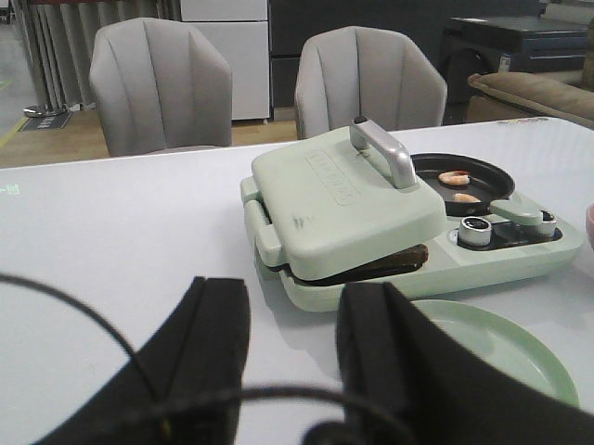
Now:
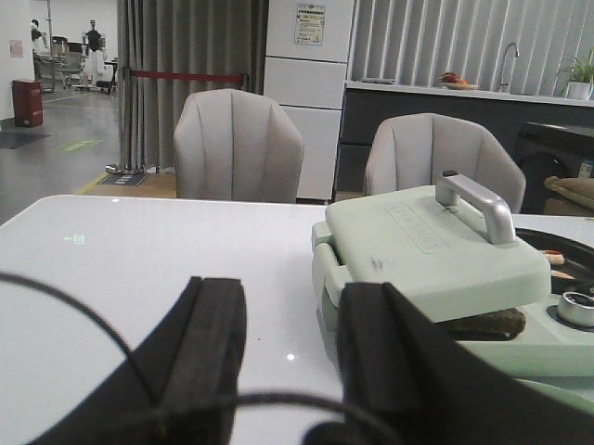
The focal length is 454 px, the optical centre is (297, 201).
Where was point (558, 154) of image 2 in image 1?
[480, 49]
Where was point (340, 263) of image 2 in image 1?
[269, 221]
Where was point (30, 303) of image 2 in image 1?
out of view
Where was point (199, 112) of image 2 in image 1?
[112, 49]
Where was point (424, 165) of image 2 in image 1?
[352, 83]
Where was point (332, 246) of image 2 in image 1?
[260, 202]
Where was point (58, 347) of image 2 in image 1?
[12, 340]
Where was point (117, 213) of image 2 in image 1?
[43, 185]
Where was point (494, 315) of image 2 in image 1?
[401, 253]
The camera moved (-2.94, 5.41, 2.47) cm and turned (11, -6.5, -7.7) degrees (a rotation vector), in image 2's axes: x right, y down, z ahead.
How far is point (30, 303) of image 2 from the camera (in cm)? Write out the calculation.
Same point in image 1: out of view, so can't triangulate
Depth ~ 50.5 cm
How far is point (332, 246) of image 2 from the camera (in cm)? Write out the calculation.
Same point in image 1: (260, 202)
Lens distortion: small
Without the rotation = (260, 202) rotated by (-11, 6.5, 7.7) degrees = (306, 288)
Disparity in y = 288 - 246 = 42 px
Pixels from centre = 288 - 201 = 87 px
Depth = (focal length * move down - pixels from centre * move ahead) / disparity = (454 * 5.41 - 87 * 2.47) / 42 = (2456.14 - 214.89) / 42 = 2241.25 / 42 = 53.4 cm
